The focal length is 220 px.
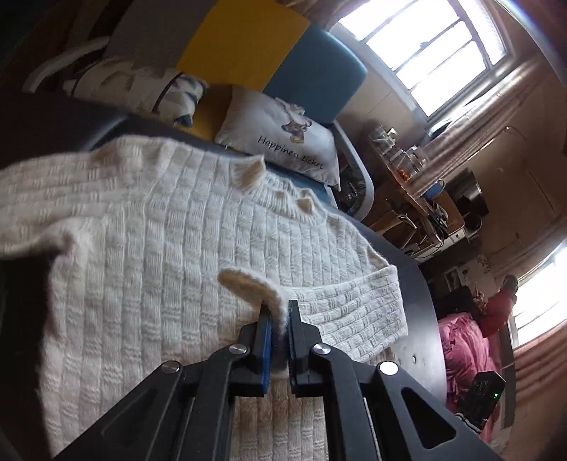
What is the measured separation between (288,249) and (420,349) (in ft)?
1.286

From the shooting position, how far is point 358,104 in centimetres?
104.6

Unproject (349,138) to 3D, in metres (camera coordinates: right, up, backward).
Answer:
(0.457, 0.701, -1.233)

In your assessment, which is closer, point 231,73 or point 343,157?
point 231,73

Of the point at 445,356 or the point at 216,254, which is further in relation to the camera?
the point at 445,356

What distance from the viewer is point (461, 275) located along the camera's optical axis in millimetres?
1793

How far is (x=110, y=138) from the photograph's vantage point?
0.197 meters

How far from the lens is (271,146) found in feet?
2.205

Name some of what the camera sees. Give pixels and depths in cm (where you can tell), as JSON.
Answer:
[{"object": "pink bedspread", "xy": [464, 348]}, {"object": "cluttered desk", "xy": [418, 198]}, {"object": "dark round table", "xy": [418, 319], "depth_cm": 42.5}, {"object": "cream knitted sweater", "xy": [149, 255], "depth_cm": 16.2}, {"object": "patterned cushion", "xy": [141, 88], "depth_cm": 40.0}]

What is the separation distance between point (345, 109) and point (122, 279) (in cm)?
135.6

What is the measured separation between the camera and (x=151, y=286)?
0.152 metres

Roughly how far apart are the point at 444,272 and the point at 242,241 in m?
2.623

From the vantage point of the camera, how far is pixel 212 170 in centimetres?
25.1

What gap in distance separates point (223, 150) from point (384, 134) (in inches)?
47.04

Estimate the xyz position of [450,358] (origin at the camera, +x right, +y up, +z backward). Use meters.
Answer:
(0.722, -0.472, -0.607)

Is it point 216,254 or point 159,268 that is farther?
point 216,254

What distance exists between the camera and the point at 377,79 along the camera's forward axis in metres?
0.911

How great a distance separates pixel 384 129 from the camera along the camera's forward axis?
3.725ft
